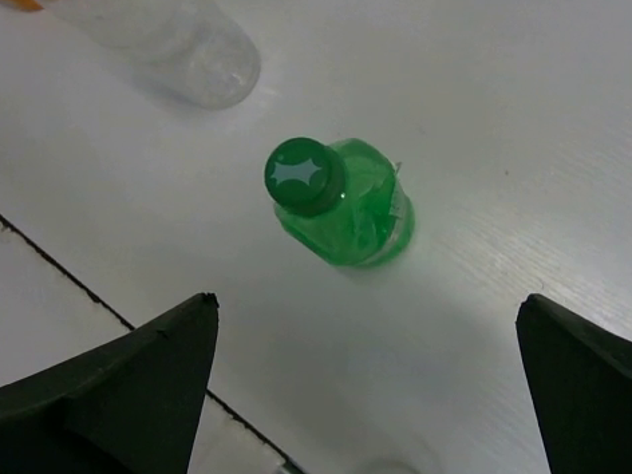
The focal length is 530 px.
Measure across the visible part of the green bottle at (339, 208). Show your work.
Real size ≈ 6.1 cm
Edge pixels: (339, 142), (339, 264)
Size in the image = 264 - 142 = 122 px
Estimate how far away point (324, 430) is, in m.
0.348
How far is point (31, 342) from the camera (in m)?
0.392
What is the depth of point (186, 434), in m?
0.125
